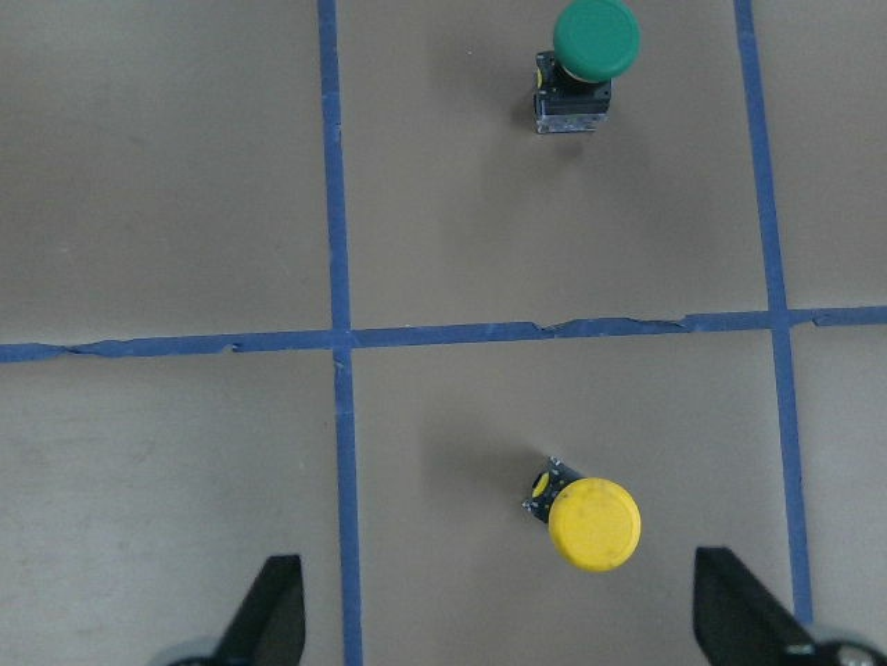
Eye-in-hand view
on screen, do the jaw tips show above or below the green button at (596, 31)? Below
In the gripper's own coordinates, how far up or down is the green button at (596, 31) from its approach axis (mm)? Up by 175 millimetres
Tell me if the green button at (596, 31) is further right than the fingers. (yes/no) Yes
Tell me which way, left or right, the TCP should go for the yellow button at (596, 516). Right
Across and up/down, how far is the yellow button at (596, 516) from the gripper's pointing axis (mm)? Right by 47 millimetres, then down by 25 millimetres
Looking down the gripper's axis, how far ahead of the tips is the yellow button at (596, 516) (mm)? 92 millimetres
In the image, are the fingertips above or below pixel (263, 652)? Above
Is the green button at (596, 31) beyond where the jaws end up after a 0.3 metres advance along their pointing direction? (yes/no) No
